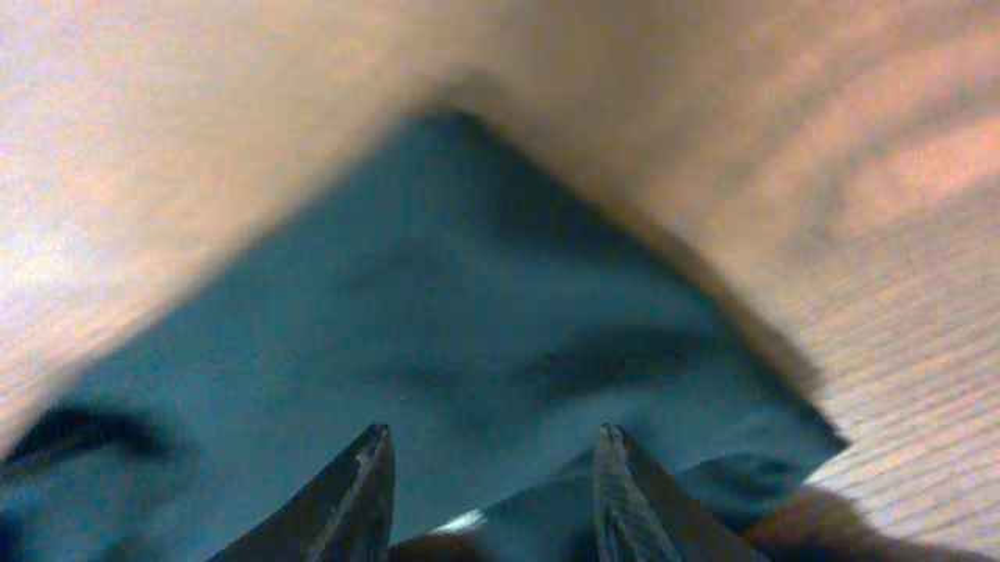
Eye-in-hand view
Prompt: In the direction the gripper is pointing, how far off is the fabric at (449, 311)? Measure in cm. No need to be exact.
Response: ~8 centimeters.

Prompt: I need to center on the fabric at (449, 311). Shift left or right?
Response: Left.

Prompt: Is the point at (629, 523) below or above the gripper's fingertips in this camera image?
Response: Below.

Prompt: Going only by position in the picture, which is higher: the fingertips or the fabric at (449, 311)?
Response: The fabric at (449, 311).

